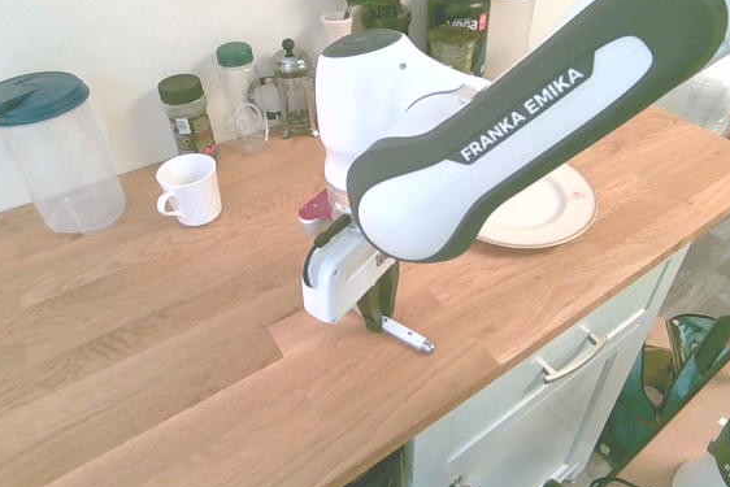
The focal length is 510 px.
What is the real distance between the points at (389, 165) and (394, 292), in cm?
30.5
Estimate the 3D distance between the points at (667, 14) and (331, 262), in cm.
32.2
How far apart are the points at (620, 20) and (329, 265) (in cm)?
30.7
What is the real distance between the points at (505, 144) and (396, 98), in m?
0.141
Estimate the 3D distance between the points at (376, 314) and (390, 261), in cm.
7.2
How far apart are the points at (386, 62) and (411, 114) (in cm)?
4.8
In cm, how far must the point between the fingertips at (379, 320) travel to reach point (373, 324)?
2.3
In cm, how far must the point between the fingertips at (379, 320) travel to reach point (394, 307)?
2.4
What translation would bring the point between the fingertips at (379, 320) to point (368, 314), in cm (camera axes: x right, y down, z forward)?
-1.3, -1.4, -3.0
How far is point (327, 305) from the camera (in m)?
0.471
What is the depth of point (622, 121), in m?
0.273
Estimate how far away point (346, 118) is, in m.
0.417
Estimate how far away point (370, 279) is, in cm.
52.4
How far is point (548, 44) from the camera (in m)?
0.272
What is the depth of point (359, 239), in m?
0.484
